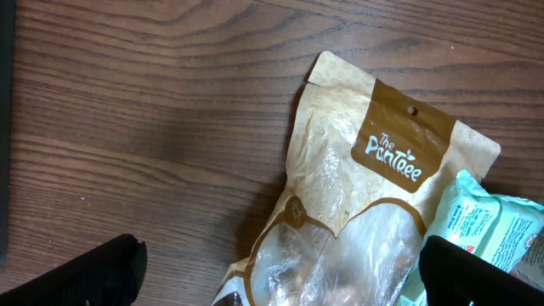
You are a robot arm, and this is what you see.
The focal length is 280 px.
The side-to-side move that centers the gripper on the tan Pantree snack bag @ x=380, y=150 is 71 mm to the right.
Distance from the claw tips to the teal wipes pack @ x=490, y=223 is estimated at 169 mm.
Measured along the approach axis, the fingertips are short of the tan Pantree snack bag @ x=380, y=150 by 94 mm.
